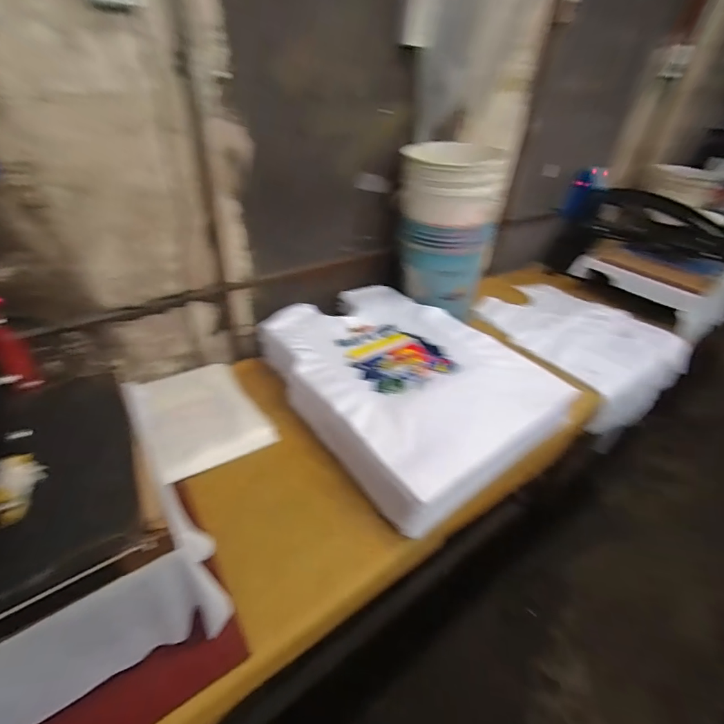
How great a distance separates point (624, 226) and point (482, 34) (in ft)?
3.524

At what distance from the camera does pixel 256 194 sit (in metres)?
1.102

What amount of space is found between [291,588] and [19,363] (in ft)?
2.135

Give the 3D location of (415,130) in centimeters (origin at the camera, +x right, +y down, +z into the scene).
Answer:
(16.0, -69.3, 117.0)

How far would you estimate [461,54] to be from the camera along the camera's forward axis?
3.663 feet

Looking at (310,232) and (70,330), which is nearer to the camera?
(70,330)

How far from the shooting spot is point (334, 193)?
117.9 cm

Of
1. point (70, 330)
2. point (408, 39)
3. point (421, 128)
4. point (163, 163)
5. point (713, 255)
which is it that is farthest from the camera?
point (713, 255)

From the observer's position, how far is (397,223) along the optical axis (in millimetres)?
1241

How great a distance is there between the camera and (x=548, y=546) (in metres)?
1.457

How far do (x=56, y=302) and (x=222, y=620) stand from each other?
0.751 m

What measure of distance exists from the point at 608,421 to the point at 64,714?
1579mm

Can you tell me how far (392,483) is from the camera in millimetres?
756

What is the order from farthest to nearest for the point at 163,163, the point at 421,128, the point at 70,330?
the point at 421,128 > the point at 70,330 > the point at 163,163

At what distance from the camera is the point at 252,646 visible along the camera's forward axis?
2.078 ft

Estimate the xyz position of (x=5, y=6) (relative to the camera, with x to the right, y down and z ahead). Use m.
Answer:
(-0.586, -0.584, 0.643)

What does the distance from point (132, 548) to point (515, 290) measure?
165.2 centimetres

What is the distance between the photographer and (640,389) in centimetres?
133.3

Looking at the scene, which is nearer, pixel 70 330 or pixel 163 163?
pixel 163 163

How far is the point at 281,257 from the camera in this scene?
4.003 ft

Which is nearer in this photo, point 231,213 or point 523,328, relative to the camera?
point 231,213

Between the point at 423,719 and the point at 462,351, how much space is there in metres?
1.057

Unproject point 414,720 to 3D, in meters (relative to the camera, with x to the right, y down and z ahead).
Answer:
(0.150, 1.020, 1.113)
